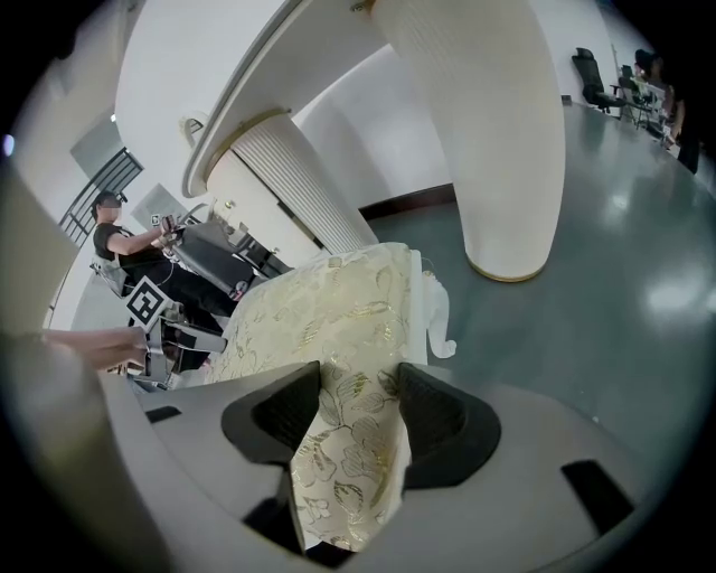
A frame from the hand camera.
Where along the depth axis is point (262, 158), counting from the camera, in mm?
393 millimetres.
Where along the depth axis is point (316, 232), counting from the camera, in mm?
577 millimetres.
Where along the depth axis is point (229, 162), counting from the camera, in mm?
360 millimetres.
